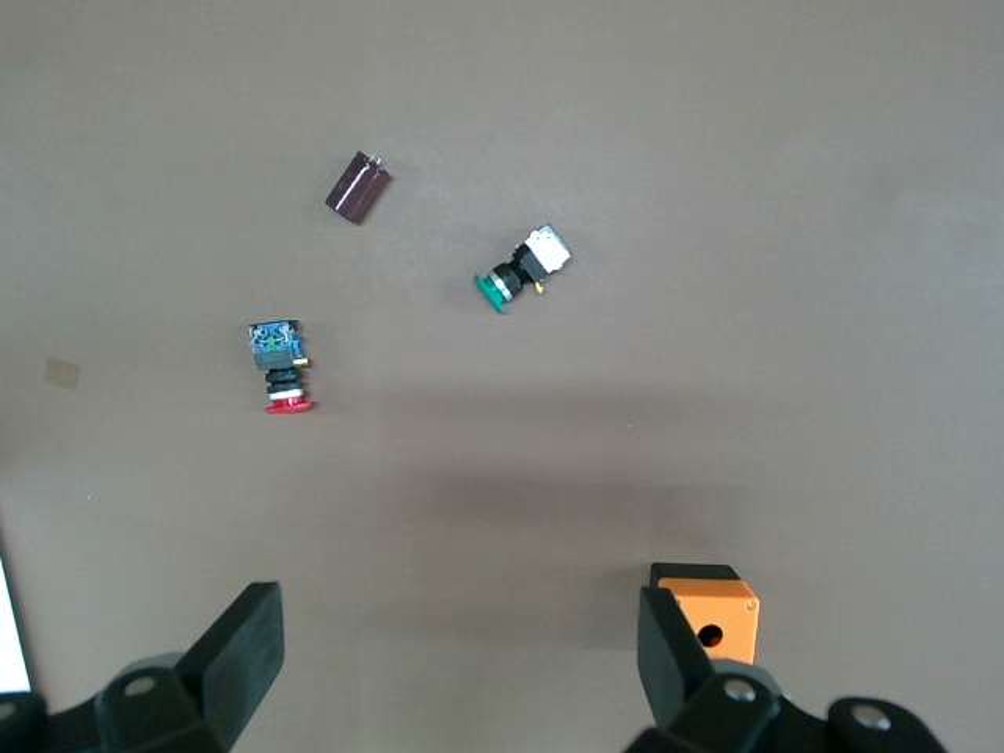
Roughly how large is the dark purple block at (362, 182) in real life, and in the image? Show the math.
Real span ≈ 5.2 cm
Endpoints: (342, 214), (377, 160)
Apparent span = √((377 - 342)² + (214 - 160)²) = 64 px
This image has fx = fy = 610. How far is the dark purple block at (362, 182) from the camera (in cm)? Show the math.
Depth = focal length · real span / apparent span = 610 · 5.2 / 64 = 49.6 cm
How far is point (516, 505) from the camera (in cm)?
55.6
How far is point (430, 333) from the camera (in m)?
0.533
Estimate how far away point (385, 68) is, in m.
0.499
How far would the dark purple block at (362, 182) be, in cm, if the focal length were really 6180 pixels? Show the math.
Depth = focal length · real span / apparent span = 6180 · 5.2 / 64 = 502.1 cm
